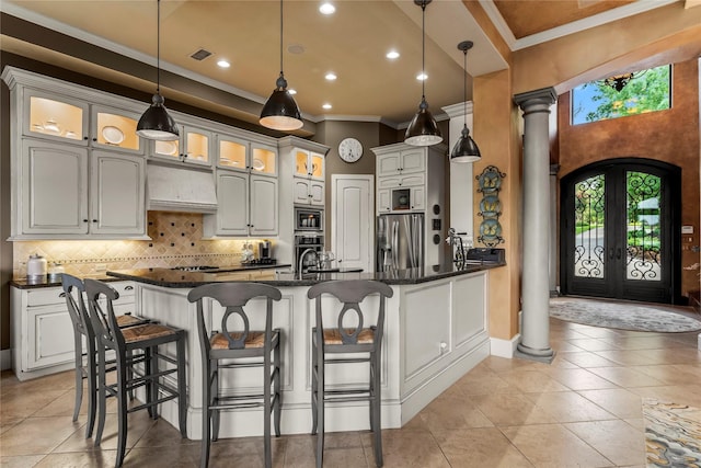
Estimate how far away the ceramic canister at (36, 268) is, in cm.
356.8
